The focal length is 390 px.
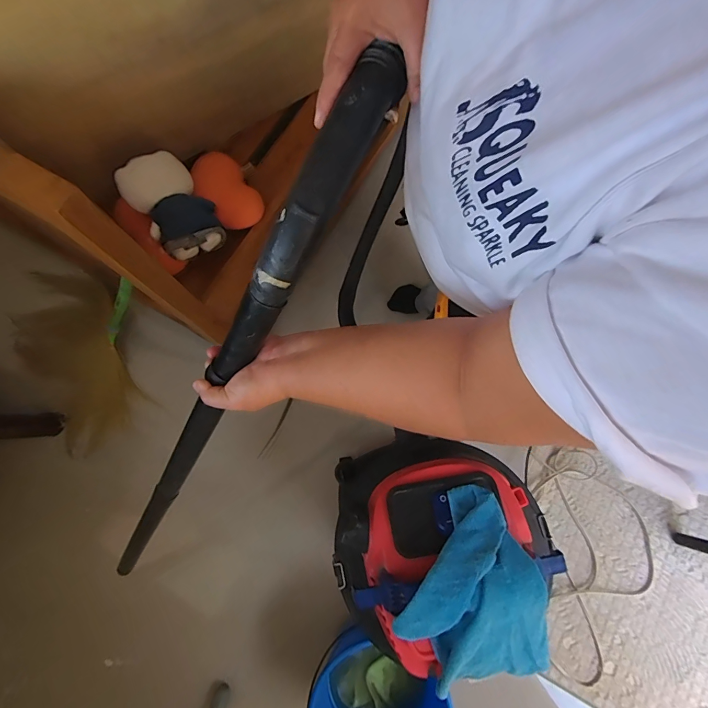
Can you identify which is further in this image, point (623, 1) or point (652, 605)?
point (652, 605)

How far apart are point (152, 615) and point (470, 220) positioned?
1216 millimetres

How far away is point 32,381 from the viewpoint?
1.004 m

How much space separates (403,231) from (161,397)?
35.73 inches

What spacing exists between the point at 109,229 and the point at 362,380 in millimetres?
395

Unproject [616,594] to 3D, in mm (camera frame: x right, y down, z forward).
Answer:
(626, 574, 931)

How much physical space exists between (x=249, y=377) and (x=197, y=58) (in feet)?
2.340

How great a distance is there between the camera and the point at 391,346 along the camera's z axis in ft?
0.942

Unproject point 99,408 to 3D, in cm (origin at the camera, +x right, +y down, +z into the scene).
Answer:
(-72.1, 15.3, 110.7)

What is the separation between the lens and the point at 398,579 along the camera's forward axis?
1.601ft

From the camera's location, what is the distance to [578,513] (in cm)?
100.0

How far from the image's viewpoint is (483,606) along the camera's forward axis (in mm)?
433

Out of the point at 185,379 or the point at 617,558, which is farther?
the point at 185,379

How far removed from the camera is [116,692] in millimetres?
870

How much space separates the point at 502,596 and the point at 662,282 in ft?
1.410

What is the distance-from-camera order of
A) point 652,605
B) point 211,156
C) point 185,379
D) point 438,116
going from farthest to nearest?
point 185,379
point 652,605
point 211,156
point 438,116

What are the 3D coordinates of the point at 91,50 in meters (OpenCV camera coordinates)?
(-0.427, -0.495, 0.637)

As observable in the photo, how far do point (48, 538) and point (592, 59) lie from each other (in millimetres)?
1312

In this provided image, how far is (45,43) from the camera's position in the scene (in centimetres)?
60.2

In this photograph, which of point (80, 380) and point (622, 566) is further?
point (80, 380)

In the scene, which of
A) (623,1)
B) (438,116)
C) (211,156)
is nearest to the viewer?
(623,1)

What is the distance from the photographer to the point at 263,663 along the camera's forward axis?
94.9cm

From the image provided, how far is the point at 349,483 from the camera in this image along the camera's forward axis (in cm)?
89.6
